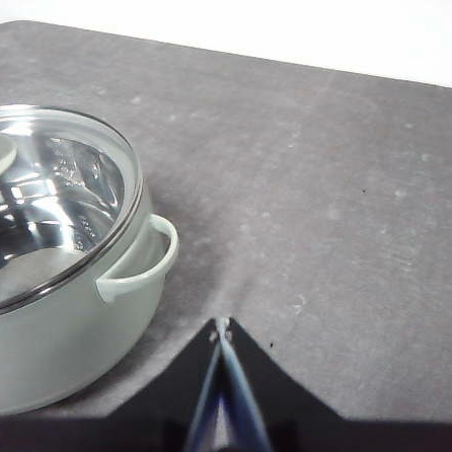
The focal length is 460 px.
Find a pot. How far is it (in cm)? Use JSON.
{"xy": [43, 324], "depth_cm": 29.2}
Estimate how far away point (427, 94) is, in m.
0.672
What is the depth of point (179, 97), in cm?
69.6
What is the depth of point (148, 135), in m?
0.631
